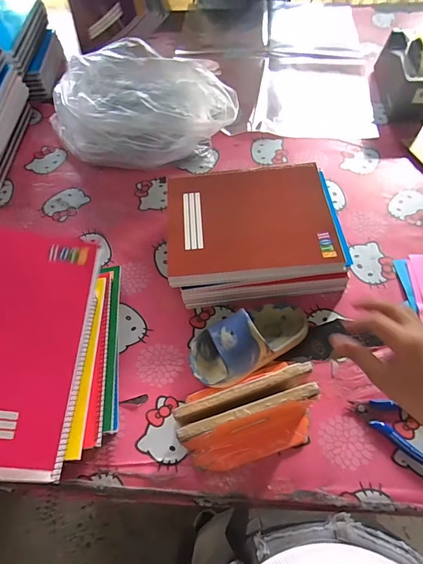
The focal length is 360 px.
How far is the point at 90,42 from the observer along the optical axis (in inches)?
34.48

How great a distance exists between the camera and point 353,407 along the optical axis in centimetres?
46.8

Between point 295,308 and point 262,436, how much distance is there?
18.7cm

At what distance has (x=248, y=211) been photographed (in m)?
0.552

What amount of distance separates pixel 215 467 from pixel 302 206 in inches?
15.23

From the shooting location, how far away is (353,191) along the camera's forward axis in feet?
2.208

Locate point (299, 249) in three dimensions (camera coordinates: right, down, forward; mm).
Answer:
(127, -46, 515)

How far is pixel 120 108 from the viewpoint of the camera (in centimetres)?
62.8

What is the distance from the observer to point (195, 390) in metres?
0.490

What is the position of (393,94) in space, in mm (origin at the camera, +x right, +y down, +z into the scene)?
(381, -392, 746)

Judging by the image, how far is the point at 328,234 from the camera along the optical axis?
0.523 meters

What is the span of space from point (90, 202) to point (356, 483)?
62.8cm

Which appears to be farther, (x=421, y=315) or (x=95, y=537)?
(x=95, y=537)

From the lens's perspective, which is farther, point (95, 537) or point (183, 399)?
point (95, 537)

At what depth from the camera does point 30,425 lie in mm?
374

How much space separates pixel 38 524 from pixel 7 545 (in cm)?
10.4

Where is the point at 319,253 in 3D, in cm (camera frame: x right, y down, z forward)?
(15.3, -4.1, 51.0)

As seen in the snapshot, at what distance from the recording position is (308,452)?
44.9cm

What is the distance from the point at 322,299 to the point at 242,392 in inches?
9.40

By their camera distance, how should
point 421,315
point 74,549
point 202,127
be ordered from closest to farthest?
point 421,315 → point 202,127 → point 74,549

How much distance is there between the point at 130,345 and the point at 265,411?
0.795 feet

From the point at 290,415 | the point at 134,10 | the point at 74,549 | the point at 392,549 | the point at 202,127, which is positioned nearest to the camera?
the point at 392,549

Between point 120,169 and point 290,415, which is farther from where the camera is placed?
point 120,169
